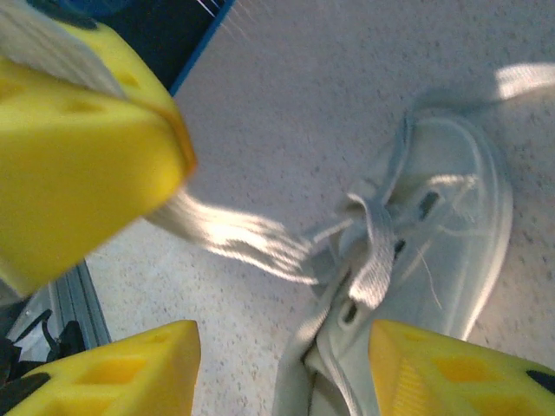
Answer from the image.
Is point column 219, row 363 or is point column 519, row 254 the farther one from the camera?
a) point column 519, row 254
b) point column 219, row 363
b
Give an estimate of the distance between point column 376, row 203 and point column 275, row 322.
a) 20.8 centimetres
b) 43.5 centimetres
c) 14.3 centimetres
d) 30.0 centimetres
c
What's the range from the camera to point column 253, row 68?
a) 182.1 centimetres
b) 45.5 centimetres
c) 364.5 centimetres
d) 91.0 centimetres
b
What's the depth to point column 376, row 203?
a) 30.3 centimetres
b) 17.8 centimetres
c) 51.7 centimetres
b
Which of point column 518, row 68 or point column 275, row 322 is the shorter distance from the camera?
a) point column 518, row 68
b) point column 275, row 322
a
